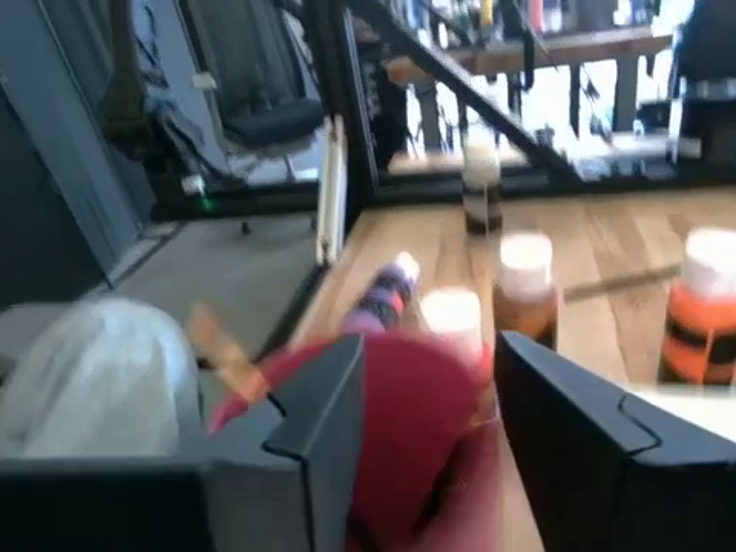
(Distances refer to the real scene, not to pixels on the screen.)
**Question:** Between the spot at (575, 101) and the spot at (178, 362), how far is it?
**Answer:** Close to 2.47 m.

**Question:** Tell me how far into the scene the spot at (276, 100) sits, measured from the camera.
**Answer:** It's roughly 2.68 m from the lens.

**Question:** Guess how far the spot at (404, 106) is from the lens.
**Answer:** It's roughly 1.58 m from the lens.

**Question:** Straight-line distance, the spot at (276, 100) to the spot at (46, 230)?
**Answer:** Roughly 1.26 m in a straight line.

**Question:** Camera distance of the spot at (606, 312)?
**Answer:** Somewhere near 0.34 m.

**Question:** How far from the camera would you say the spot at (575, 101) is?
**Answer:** Roughly 2.37 m from the viewpoint.

